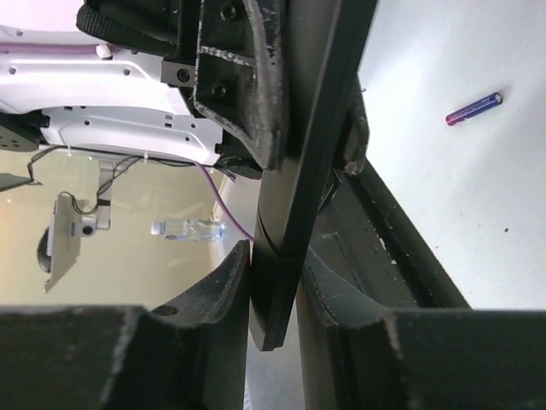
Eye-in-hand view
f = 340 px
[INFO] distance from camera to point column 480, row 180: 0.26 m.
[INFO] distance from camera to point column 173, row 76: 0.15 m.
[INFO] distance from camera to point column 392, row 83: 0.37 m.
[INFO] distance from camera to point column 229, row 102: 0.14 m.
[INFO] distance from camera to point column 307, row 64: 0.08 m.
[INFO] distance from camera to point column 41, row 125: 0.36 m.
